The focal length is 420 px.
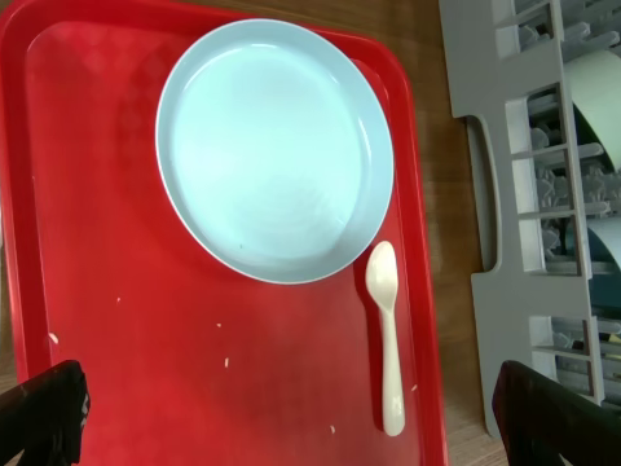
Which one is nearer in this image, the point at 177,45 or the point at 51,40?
the point at 51,40

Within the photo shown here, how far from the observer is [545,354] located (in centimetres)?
36.3

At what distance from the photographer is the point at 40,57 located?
237mm

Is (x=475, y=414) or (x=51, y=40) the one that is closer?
(x=51, y=40)

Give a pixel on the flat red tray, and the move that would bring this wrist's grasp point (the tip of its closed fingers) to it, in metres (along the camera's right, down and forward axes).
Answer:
(114, 260), offset (-0.115, -0.017, 0.155)

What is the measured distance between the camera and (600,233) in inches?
14.46

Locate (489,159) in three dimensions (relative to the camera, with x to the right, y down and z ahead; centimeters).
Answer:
(16.1, -6.6, 38.4)

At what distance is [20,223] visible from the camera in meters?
0.22

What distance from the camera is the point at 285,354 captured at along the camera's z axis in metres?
0.30

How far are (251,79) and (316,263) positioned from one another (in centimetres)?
14.1

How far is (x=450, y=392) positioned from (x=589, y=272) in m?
0.16

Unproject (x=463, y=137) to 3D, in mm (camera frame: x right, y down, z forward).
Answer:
(151, -94, 421)

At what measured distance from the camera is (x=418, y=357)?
1.197 feet

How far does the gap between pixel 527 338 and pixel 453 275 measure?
81 millimetres

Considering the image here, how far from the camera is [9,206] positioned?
0.21 m

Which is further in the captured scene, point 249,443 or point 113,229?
point 249,443

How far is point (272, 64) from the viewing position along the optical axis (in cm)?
30.8

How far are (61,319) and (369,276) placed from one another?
216mm
